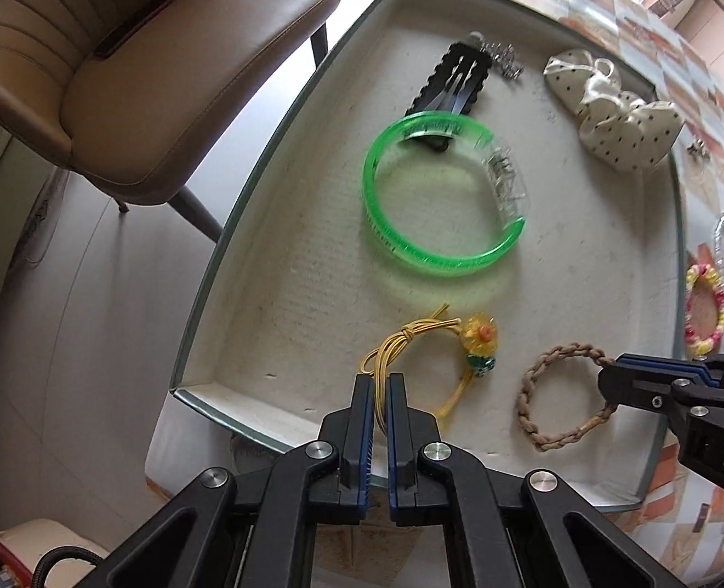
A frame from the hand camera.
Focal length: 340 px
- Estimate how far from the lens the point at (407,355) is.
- 139 mm
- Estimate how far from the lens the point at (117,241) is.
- 750 mm
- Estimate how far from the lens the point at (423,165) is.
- 155 mm
